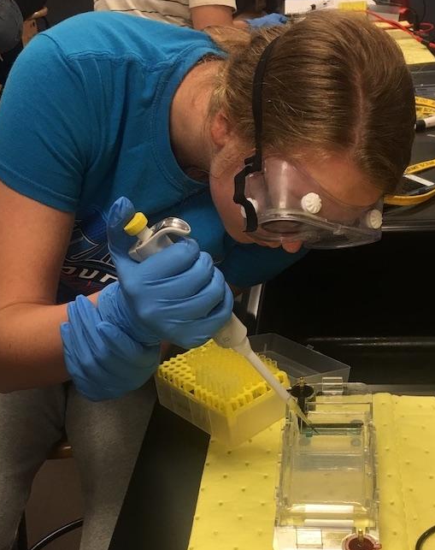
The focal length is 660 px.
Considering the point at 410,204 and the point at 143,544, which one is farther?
the point at 410,204

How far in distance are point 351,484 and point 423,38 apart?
1807mm

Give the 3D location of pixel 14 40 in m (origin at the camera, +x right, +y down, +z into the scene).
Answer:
(-0.75, -0.87, 2.45)

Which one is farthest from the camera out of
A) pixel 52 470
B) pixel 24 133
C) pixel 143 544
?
pixel 52 470

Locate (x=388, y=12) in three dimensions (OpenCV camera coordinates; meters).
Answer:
(0.60, -0.93, 2.34)

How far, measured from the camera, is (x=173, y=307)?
2.55 ft

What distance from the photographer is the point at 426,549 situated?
752mm

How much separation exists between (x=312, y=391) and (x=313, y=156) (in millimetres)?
317

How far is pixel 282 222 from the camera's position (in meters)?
0.81

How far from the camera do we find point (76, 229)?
1.06 meters

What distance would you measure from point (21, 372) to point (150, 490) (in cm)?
26

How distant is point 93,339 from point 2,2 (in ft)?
6.41

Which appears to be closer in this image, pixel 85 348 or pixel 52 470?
pixel 85 348

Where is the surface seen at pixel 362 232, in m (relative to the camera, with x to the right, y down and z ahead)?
(0.19, -0.06, 0.87)

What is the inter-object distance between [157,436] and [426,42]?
1732mm

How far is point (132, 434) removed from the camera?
1.06 m

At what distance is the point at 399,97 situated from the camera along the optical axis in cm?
79

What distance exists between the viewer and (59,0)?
422cm

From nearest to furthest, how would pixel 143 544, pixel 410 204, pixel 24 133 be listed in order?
1. pixel 143 544
2. pixel 24 133
3. pixel 410 204

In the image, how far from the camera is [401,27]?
2.25 metres

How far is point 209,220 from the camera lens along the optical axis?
1081 mm

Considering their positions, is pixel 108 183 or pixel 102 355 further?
pixel 108 183

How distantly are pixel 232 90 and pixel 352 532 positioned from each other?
1.82 ft
